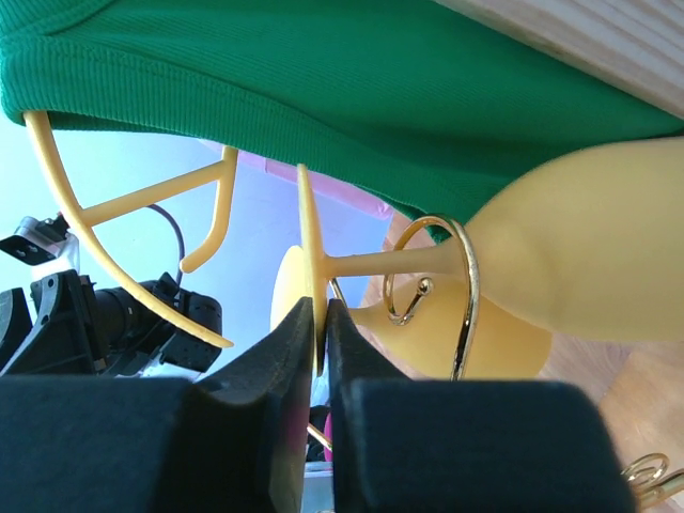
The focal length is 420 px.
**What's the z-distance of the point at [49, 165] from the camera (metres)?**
Roughly 0.141 metres.

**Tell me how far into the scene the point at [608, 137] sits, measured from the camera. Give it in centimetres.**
Roughly 25.4 centimetres.

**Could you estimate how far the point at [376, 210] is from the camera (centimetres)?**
Roughly 56.2 centimetres.

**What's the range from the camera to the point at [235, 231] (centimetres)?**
Roughly 85.4 centimetres.

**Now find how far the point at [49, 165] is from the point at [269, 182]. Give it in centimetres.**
Roughly 69.8 centimetres.

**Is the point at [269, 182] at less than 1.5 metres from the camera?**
Yes.

